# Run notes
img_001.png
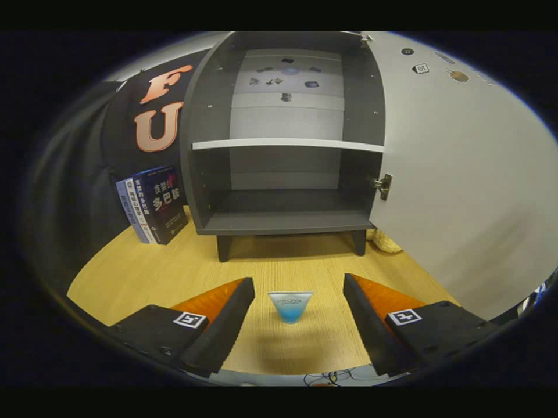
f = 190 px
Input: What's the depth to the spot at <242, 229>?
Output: 31.7 cm.
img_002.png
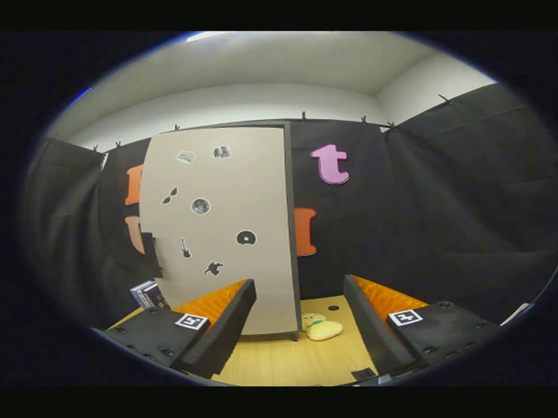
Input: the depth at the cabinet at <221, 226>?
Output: 41.5 cm.
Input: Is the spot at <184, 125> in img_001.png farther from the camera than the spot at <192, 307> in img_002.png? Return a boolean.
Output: True
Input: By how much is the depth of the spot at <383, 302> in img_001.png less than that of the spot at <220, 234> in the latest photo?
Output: 33.1 cm.
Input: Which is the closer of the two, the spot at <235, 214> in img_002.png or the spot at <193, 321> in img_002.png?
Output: The spot at <193, 321> in img_002.png.
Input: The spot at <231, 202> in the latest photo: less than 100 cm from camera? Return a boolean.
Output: True
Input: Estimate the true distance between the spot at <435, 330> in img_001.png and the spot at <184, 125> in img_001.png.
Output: 34.3 cm.
